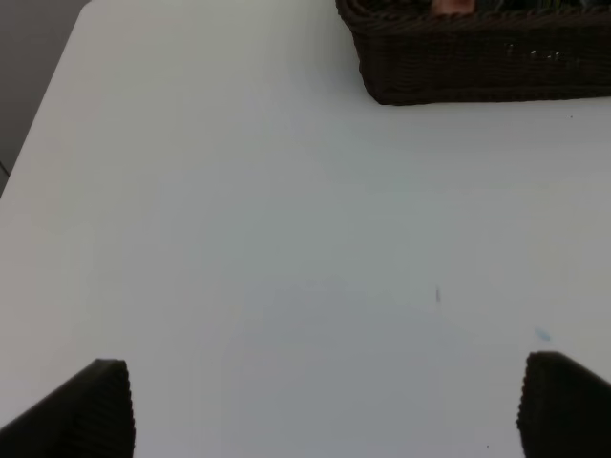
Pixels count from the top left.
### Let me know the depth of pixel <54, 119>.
48.7 cm

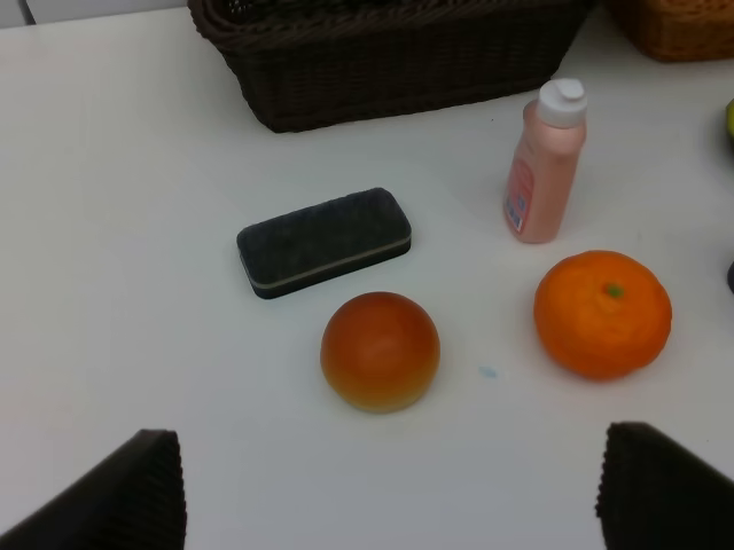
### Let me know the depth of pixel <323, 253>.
41.3 cm

